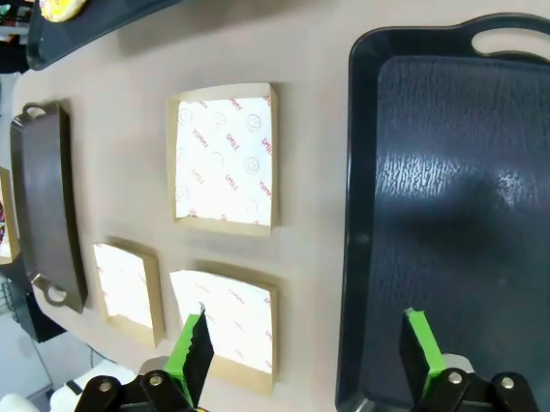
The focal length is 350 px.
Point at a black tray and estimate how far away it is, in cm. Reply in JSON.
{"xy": [476, 179], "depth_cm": 26.2}
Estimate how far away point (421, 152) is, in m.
0.278
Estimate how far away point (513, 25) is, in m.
0.199
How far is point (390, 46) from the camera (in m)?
0.260
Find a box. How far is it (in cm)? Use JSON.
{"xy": [223, 128], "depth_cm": 36.1}
